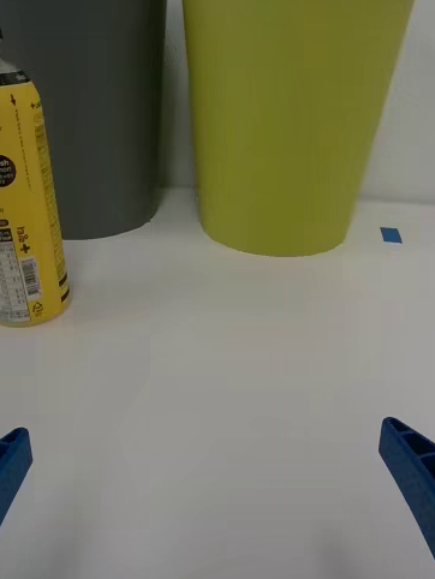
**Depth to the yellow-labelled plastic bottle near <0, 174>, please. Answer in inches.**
Around 11.1 inches

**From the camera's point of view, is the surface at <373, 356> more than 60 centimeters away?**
No

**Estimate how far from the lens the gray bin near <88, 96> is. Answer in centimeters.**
Around 39.6 centimeters

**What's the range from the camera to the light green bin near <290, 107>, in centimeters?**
Around 37.4 centimeters

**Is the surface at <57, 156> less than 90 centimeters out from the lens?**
Yes

